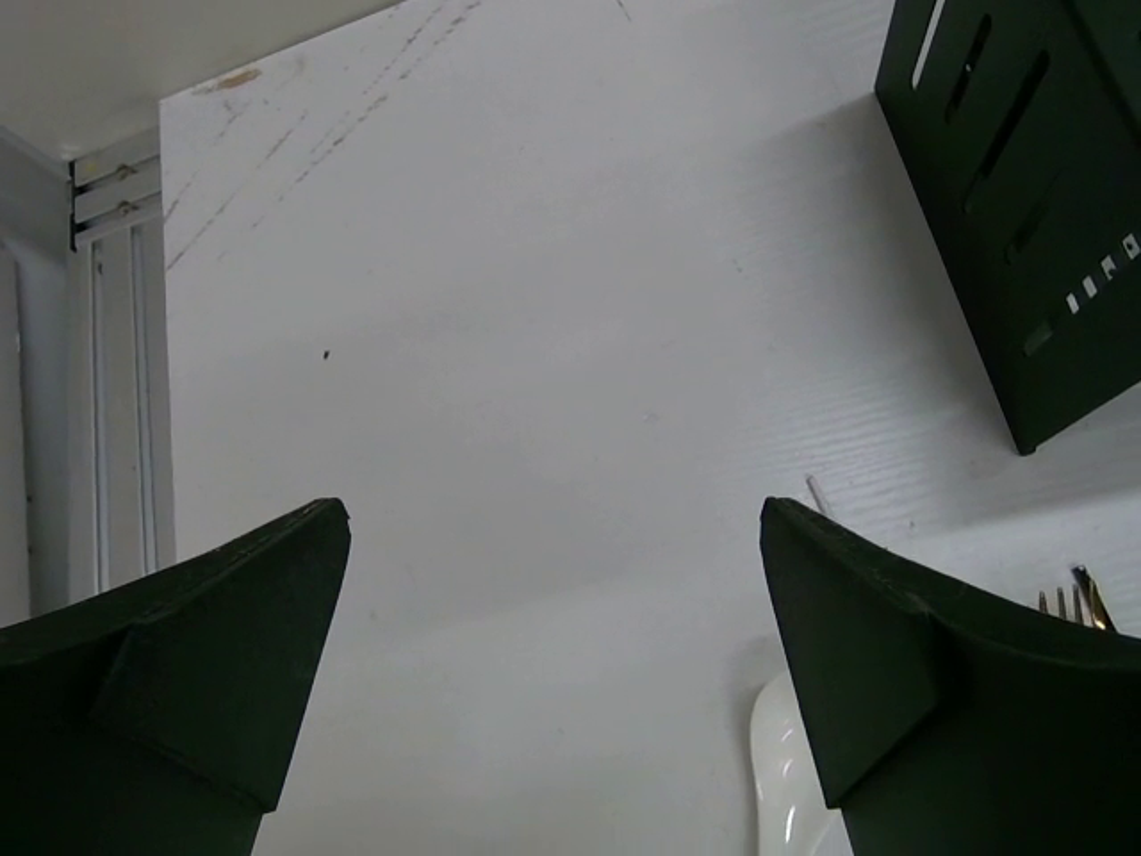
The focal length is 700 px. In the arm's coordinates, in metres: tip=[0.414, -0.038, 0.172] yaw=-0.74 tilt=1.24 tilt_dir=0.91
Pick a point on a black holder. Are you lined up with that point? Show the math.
Black holder: at (1008, 97)
Spot straight below the gripper: (646, 596)
Gap right in the image ~ 0.137 m
Gap up in the image ~ 0.142 m
Image right, in the arm's axes = (cos(yaw), sin(yaw)) = (cos(-0.74), sin(-0.74)) = (0.738, -0.674)
Image up, in the arm's axes = (-sin(yaw), cos(yaw)) = (0.674, 0.738)
Move = gap right * image right + gap up * image up = 0.137 * (0.738, -0.674) + 0.142 * (0.674, 0.738) = (0.197, 0.012) m
New position = tip + move = (0.414, -0.038) + (0.197, 0.012) = (0.611, -0.026) m
Distance to move = sqrt(0.197**2 + 0.012**2) = 0.197 m
Lined up (within 0.02 m)? 0.197 >= 0.02, so no
